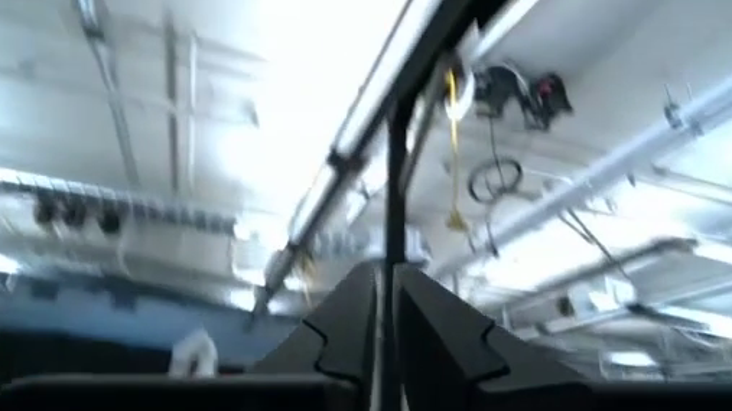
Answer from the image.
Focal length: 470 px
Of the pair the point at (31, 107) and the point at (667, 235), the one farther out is the point at (667, 235).
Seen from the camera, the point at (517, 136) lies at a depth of 3.24 metres.
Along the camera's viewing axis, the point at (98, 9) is 2.21 metres out.
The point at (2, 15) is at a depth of 2.29 metres.
